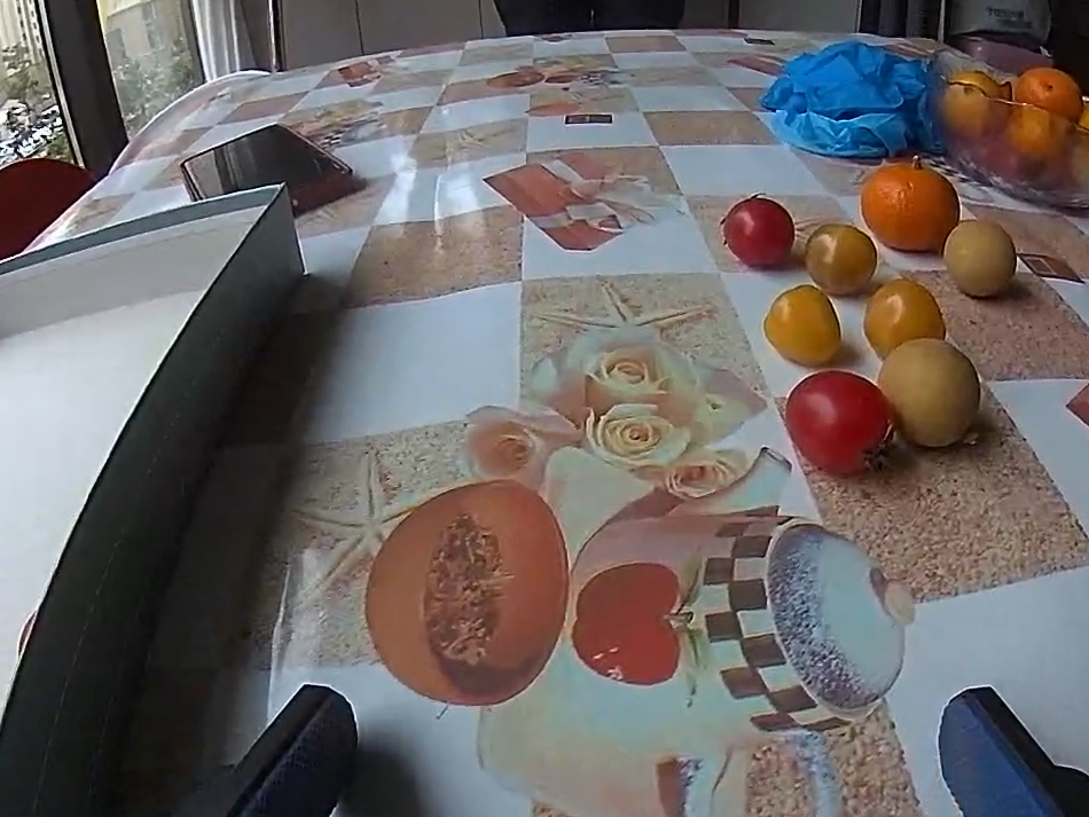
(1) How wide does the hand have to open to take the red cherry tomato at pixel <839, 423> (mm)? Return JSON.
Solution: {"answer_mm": 23}
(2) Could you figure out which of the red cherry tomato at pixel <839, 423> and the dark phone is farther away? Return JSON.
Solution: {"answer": "dark phone"}
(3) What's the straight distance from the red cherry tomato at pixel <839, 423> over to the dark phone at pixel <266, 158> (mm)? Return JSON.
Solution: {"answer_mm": 342}
